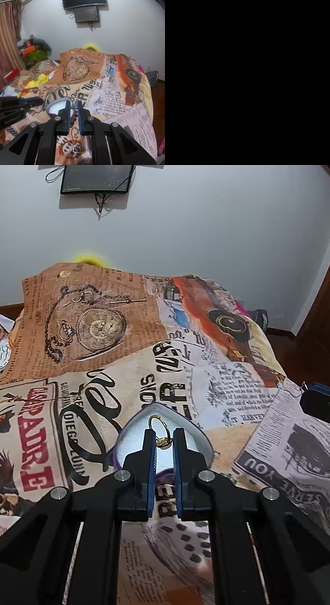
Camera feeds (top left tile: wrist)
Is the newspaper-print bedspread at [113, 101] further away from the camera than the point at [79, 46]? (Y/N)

N

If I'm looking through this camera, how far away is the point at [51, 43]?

Around 146.8 centimeters.

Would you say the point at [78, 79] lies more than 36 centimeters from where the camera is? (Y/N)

Y

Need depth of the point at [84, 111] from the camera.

9.3 centimeters.

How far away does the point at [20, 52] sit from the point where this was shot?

Approximately 121.1 centimeters.

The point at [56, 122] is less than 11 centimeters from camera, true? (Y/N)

Y

